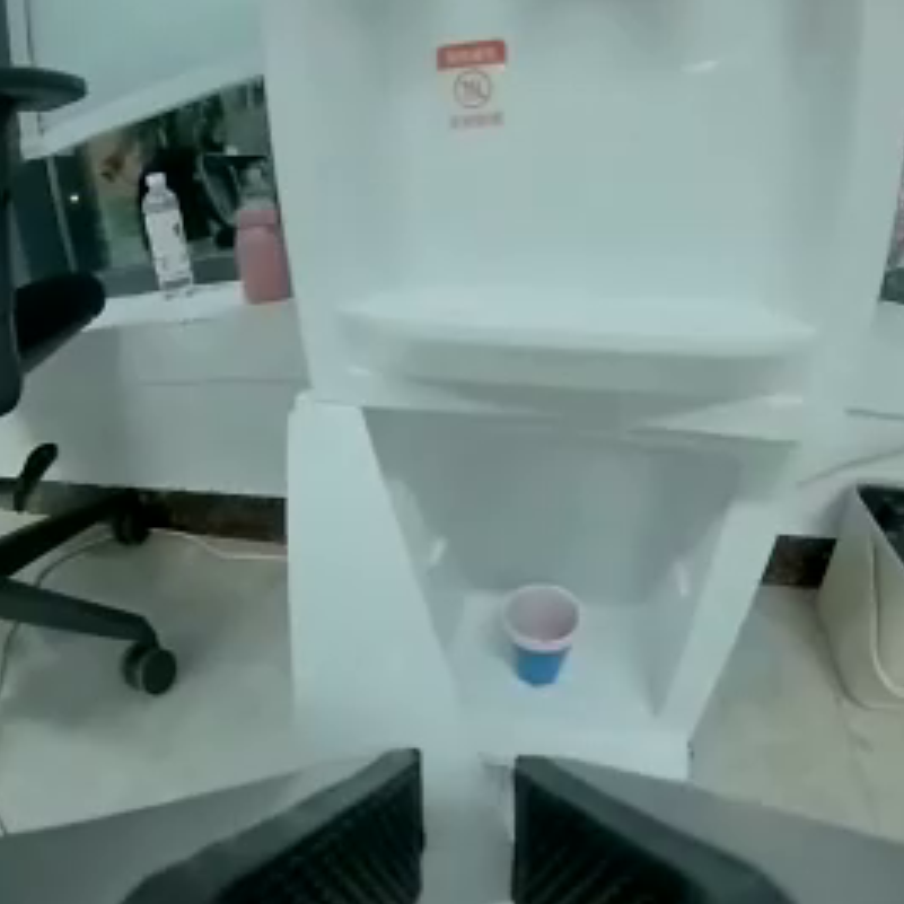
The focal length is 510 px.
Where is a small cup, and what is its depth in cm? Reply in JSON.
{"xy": [540, 617], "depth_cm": 47.0}
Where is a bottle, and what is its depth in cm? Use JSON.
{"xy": [164, 225], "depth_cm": 72.7}
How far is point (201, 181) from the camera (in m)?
0.887
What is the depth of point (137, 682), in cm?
53.2
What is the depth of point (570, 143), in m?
0.211
